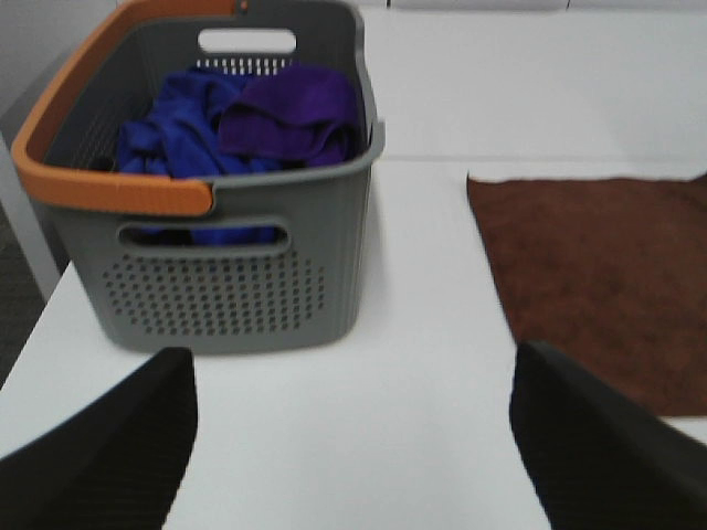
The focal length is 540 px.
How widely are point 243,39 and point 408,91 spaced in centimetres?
29.4

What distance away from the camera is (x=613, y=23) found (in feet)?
3.79

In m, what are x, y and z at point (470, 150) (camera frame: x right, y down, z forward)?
(0.164, -0.125, 0.758)

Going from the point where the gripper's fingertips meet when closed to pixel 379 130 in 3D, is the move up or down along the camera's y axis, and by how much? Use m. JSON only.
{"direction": "up", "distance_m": 0.111}

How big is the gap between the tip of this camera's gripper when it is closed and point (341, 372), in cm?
36.6

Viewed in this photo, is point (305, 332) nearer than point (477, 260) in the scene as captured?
Yes

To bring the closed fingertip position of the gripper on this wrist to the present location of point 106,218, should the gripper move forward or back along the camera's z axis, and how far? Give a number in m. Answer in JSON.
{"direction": "forward", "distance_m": 0.249}

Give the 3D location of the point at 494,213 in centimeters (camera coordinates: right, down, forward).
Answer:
(16.9, -3.2, 64.8)

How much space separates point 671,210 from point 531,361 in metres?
0.65

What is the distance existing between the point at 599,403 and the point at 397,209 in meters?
0.57

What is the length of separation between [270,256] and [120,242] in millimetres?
104

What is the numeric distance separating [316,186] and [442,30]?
0.86 m

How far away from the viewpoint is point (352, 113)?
541mm

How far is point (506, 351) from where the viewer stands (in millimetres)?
499

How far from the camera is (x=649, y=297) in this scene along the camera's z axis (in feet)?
1.81

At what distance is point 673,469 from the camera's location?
2.81 inches

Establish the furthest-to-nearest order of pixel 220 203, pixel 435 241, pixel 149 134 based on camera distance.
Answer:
pixel 435 241, pixel 149 134, pixel 220 203

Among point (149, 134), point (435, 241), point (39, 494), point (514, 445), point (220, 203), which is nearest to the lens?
point (39, 494)

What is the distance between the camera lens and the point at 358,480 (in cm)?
40.6

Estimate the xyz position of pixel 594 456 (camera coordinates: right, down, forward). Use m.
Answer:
(0.038, 0.034, 0.087)

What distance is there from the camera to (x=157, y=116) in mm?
543

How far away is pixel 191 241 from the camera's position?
1.329 feet

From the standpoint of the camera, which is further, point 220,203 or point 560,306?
point 560,306

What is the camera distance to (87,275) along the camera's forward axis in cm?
41.3

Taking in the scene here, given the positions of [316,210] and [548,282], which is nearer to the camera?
[316,210]

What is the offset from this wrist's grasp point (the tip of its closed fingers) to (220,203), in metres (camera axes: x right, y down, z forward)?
(-0.087, -0.056, 0.242)

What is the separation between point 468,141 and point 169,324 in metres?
0.50
